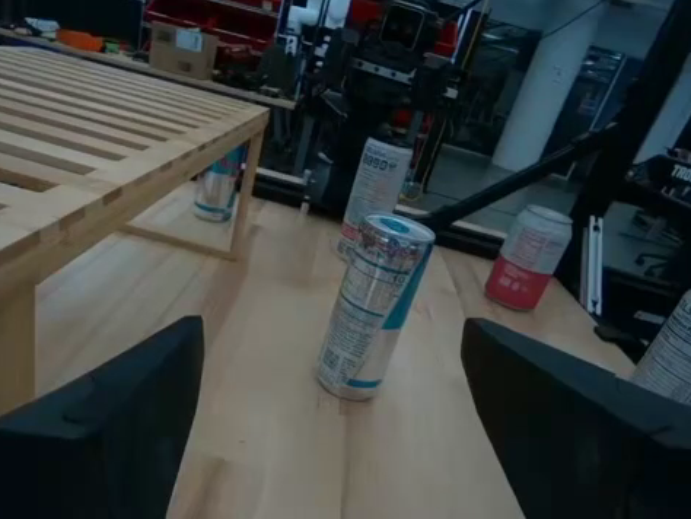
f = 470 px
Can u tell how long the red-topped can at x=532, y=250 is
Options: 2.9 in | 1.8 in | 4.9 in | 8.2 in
4.9 in
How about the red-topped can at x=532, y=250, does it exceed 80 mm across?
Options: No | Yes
No
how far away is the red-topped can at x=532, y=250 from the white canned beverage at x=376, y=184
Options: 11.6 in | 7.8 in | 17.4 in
7.8 in
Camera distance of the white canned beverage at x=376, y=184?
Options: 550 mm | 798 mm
550 mm
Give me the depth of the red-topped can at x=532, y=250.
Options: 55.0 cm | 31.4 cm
55.0 cm
